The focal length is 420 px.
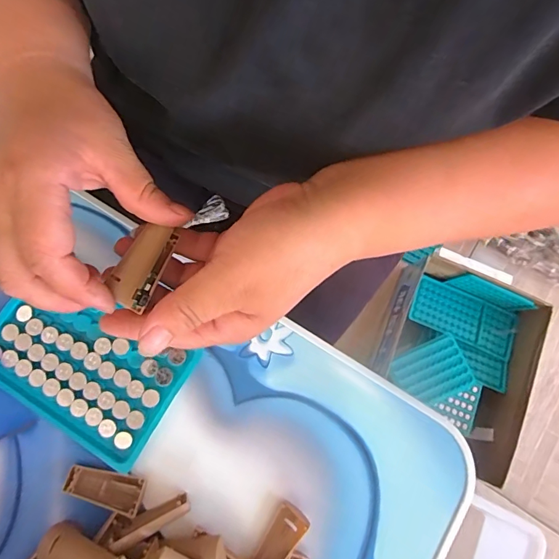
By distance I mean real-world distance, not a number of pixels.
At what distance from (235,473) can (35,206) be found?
20.6 centimetres

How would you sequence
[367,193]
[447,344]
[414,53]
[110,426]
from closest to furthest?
[414,53] < [367,193] < [110,426] < [447,344]

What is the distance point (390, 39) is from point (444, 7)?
2.1 centimetres

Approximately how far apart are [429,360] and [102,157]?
675 mm

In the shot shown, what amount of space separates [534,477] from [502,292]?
34.8 centimetres

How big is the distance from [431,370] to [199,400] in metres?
0.558

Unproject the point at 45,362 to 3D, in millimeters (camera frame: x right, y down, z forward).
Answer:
(-157, 55, 276)

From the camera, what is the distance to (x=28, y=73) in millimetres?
200

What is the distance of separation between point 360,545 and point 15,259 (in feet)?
0.879

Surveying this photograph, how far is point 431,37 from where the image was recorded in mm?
162

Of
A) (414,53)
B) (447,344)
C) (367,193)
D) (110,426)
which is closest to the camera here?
(414,53)

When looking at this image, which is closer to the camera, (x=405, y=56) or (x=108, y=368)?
(x=405, y=56)

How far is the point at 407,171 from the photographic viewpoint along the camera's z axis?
0.683 feet

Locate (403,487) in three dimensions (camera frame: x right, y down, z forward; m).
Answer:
(0.081, 0.137, 0.292)

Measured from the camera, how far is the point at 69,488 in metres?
0.267

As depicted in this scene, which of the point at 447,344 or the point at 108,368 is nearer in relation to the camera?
the point at 108,368

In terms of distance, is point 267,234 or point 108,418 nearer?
point 267,234

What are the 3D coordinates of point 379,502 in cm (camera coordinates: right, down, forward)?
(6.5, 14.5, 28.9)

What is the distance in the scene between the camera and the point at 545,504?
2.652 ft

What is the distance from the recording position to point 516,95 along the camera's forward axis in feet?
0.610

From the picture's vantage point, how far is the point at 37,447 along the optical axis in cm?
27.8

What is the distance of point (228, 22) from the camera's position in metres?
0.185

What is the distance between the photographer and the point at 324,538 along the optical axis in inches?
11.22
